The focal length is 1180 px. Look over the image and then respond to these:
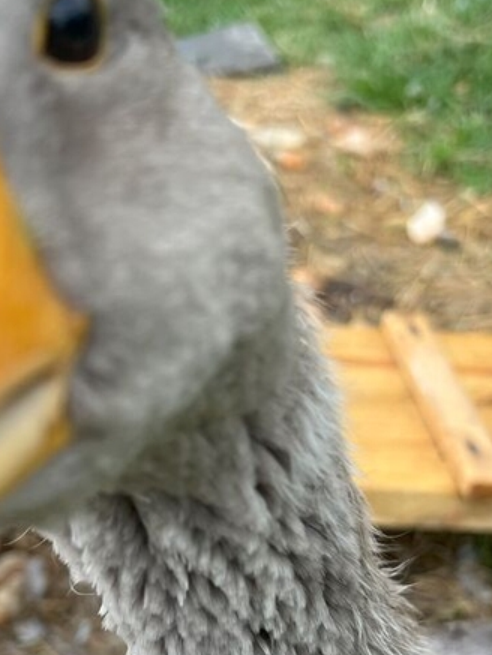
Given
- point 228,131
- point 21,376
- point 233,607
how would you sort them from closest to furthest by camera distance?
point 21,376 → point 228,131 → point 233,607

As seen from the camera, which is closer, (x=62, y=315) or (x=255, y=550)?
(x=62, y=315)

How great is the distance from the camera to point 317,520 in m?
0.92

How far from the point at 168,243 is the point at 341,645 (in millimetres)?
465

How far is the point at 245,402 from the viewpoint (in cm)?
80

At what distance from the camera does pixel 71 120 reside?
64 centimetres

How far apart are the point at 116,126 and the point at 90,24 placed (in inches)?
2.2

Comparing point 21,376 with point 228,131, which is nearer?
point 21,376

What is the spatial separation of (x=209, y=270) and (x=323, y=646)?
421 millimetres

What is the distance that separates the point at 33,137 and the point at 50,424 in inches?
5.7

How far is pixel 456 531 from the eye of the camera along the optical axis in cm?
260

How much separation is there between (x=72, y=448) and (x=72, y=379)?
4 cm

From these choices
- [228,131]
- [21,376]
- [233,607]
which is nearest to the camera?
[21,376]

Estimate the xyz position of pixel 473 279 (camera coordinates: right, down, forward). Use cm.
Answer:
(66, -14, 350)

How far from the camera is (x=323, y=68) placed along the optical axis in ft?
15.7

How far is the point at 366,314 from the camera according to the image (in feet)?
11.1

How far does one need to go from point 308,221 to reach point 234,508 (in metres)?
2.96

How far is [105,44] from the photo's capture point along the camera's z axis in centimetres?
69

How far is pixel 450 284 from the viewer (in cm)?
349

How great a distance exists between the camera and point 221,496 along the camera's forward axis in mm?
838

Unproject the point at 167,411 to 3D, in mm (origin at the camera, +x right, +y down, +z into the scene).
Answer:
(-44, 48, 665)

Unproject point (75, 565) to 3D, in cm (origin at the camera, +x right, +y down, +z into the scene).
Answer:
(-14, 19, 94)
